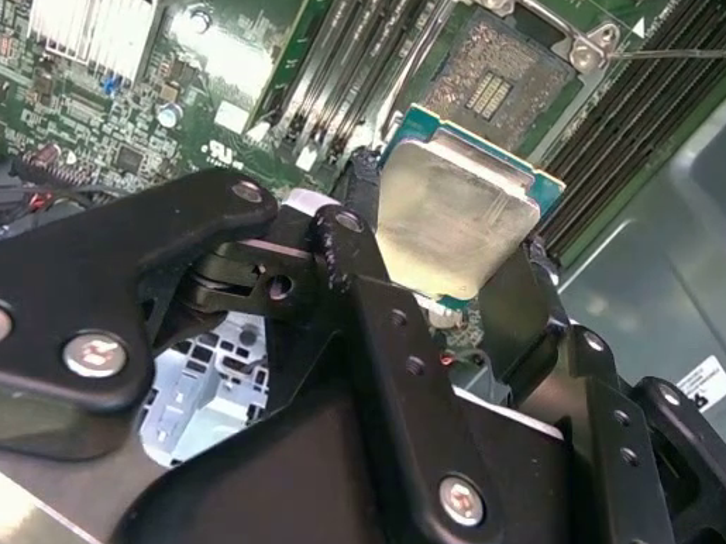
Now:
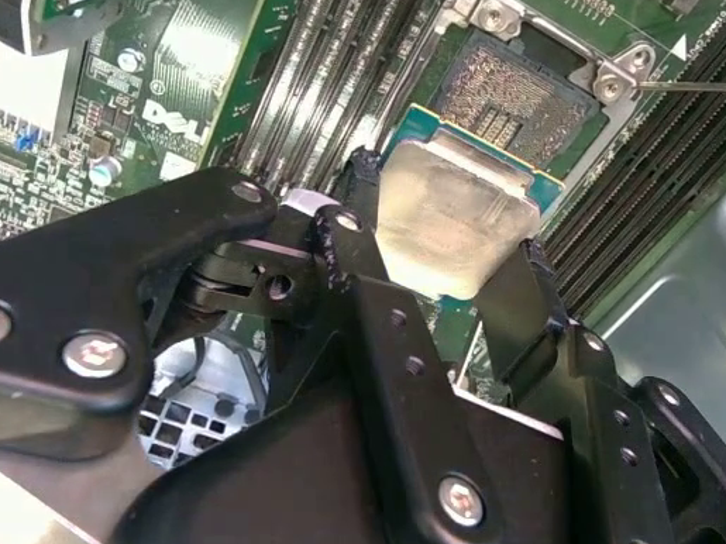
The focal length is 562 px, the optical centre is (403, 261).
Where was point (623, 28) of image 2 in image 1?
[594, 10]
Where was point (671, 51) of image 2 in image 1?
[632, 30]
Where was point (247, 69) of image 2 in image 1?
[301, 29]
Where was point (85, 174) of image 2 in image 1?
[152, 117]
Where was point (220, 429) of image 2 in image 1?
[245, 355]
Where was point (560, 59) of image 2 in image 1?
[544, 33]
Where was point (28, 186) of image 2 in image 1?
[103, 127]
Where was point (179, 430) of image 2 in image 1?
[211, 352]
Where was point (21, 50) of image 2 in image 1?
[150, 1]
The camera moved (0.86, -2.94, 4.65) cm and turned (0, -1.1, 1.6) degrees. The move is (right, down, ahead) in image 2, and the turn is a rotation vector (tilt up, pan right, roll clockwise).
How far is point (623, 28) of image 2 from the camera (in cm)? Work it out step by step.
Same point in image 1: (594, 10)
Lens distortion: small
Without the rotation = (594, 10) rotated by (0, 1.1, -1.6) degrees = (599, 3)
Disparity in y = 3 - 28 = -25 px
Pixels from centre = 3 - 261 = -258 px
Depth = (focal length * move down - pixels from centre * move ahead) / disparity = (562 * (-2.94) - (-258) * 4.65) / (-25) = (-1652.28 - (-1199.7)) / (-25) = -452.58 / (-25) = 18.1 cm
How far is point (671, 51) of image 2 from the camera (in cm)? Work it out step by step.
Same point in image 1: (632, 30)
Lens distortion: small
Without the rotation = (632, 30) rotated by (0, 1.1, -1.6) degrees = (638, 22)
Disparity in x = 638 - 671 = -33 px
Pixels from centre = 638 - 403 = 235 px
Depth = (focal length * move right - pixels from centre * move ahead) / disparity = (562 * 0.86 - 235 * 4.65) / (-33) = (483.32 - 1092.75) / (-33) = -609.43 / (-33) = 18.5 cm
